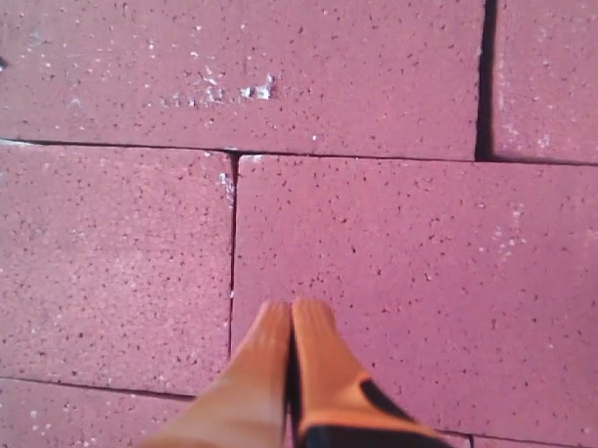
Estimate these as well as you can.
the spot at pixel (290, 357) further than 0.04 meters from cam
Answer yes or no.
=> Yes
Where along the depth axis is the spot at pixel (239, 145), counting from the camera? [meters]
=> 0.227 meters or so.
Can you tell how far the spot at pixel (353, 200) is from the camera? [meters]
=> It's 0.219 meters away.
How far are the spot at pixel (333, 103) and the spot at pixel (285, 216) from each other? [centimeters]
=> It comes to 5.7 centimeters.
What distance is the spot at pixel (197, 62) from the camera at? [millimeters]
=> Looks like 228 millimeters.
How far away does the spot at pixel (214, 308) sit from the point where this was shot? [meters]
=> Around 0.234 meters.
